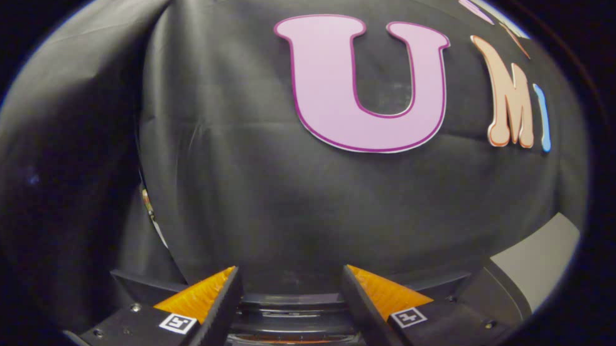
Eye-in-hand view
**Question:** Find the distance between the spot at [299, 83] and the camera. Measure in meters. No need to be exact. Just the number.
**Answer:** 0.30

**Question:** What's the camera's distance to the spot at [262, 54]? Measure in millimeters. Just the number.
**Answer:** 289

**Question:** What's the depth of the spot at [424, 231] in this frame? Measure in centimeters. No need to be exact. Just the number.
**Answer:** 37

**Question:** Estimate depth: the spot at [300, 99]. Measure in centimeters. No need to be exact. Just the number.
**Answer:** 31

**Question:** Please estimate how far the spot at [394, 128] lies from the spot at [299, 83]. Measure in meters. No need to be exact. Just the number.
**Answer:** 0.18

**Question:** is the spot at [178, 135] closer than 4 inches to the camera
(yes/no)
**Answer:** no

